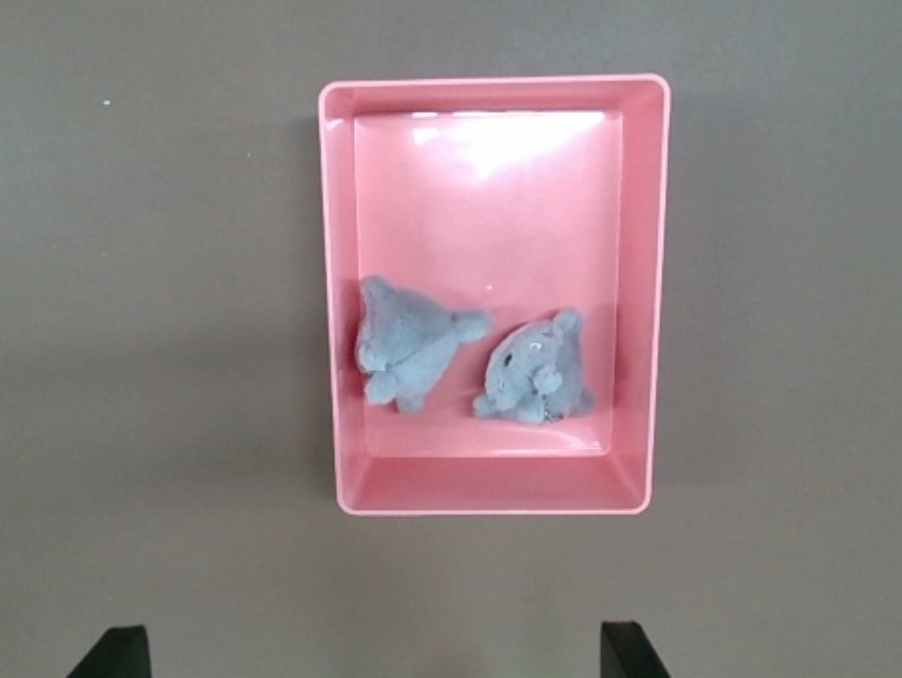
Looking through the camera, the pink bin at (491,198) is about 63 centimeters away.
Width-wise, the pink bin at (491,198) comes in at 25 centimeters.
